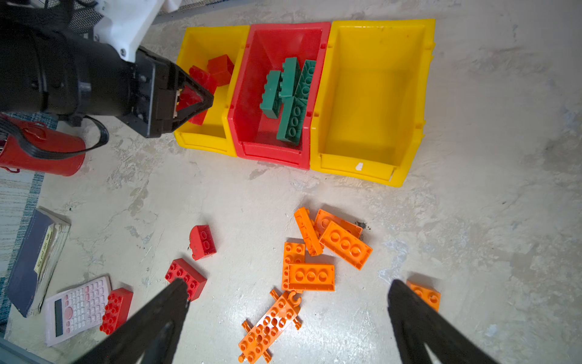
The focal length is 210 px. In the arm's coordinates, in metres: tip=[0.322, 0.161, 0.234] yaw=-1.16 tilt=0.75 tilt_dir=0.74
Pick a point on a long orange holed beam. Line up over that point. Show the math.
Long orange holed beam: at (270, 325)
Where the gripper would land: (328, 252)
Offset right in the picture: about -0.082 m
Offset up in the picture: about -0.092 m
Picture right, in the arm's axes = (cos(yaw), sin(yaw)) = (cos(-1.16), sin(-1.16)) = (0.399, -0.917)
Picture up, in the arm's axes = (-sin(yaw), cos(yaw)) = (0.917, 0.399)
Move = offset right * picture right + offset up * picture up = -0.082 * (0.399, -0.917) + (-0.092) * (0.917, 0.399) = (-0.117, 0.038) m
Target = tip + move = (0.322, 0.161) + (-0.117, 0.038) = (0.205, 0.199) m
Length of the move = sqrt((-0.117)^2 + 0.038^2) = 0.123 m
Lined up before the move (within 0.02 m)? 0.123 >= 0.02, so no
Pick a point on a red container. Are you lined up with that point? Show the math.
Red container: at (261, 45)
Where the gripper would land: (328, 252)
Offset right in the picture: about -0.083 m
Offset up in the picture: about 0.291 m
Picture right, in the arm's axes = (cos(yaw), sin(yaw)) = (cos(-1.16), sin(-1.16)) = (0.399, -0.917)
Picture up, in the arm's axes = (-sin(yaw), cos(yaw)) = (0.917, 0.399)
Move = offset right * picture right + offset up * picture up = -0.083 * (0.399, -0.917) + 0.291 * (0.917, 0.399) = (0.234, 0.192) m
Target = tip + move = (0.322, 0.161) + (0.234, 0.192) = (0.556, 0.353) m
Length of the move = sqrt(0.234^2 + 0.192^2) = 0.303 m
Lined up (within 0.02 m)? 0.303 >= 0.02, so no
